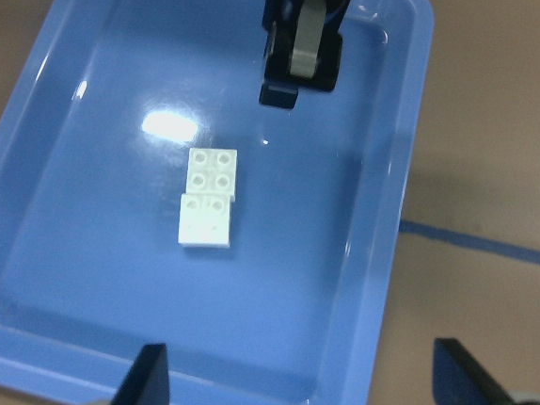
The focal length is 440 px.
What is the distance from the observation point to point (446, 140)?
321 mm

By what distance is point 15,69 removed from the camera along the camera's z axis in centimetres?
32.2

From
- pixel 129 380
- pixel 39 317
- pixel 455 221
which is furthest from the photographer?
pixel 455 221

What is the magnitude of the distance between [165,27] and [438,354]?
0.974 feet

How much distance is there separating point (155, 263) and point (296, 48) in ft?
0.579

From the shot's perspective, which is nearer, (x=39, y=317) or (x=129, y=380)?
(x=129, y=380)

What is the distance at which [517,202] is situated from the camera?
312 millimetres

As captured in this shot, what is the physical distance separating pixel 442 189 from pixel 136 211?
0.704 ft

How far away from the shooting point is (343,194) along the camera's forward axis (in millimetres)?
307

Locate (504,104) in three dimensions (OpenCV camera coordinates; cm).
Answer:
(17.7, -7.4, 33.0)

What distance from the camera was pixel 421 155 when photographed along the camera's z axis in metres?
0.318

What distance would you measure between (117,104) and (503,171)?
0.285 m

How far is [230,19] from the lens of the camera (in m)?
0.336

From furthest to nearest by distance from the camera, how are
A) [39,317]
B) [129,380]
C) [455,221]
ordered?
[455,221], [39,317], [129,380]

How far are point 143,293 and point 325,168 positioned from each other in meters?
0.150

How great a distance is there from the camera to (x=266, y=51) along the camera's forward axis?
18.3 centimetres

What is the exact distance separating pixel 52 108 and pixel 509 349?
0.349 metres

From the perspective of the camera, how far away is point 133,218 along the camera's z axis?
0.976 ft

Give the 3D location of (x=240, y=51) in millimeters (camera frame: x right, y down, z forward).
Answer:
(-23, -115, 330)

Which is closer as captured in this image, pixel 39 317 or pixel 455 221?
pixel 39 317

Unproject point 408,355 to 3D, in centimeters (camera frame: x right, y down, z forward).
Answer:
(8.9, 9.9, 28.5)

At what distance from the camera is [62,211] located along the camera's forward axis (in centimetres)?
29.7

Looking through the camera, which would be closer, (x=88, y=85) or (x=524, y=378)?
(x=524, y=378)
